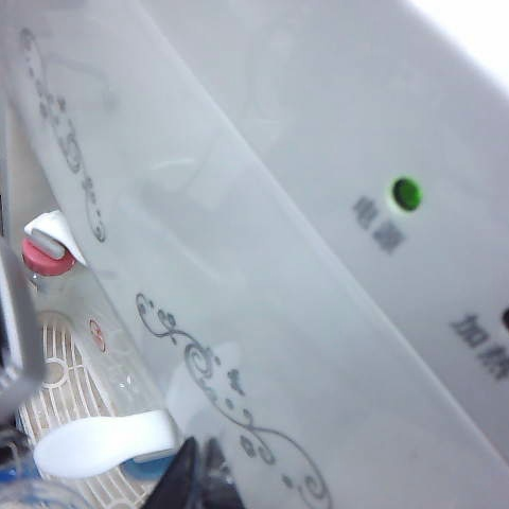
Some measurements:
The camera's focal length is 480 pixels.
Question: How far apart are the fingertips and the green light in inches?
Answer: 2.4 inches

